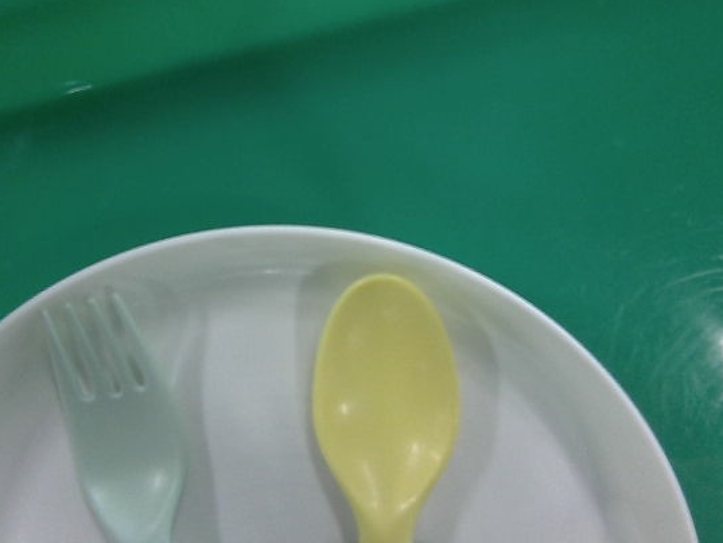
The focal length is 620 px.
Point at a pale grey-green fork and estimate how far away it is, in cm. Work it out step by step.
Pixel: (112, 441)
Edges: (71, 448), (182, 419)
Size in the image = √((182 − 71)² + (448 − 419)²) = 115 px
Real size ≈ 2.7 cm
Depth = focal length × real size ÷ size in the image = 620 × 2.7 ÷ 115 = 14.6 cm
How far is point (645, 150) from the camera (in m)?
0.152
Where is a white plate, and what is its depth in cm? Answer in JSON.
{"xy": [570, 469], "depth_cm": 14.5}
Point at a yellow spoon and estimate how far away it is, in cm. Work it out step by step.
Pixel: (388, 399)
Edges: (313, 424), (458, 424)
Size in the image = 458 − 313 = 145 px
Real size ≈ 3.3 cm
Depth = focal length × real size ÷ size in the image = 620 × 3.3 ÷ 145 = 14.1 cm
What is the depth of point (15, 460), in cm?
14.7
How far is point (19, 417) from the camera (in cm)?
14.6
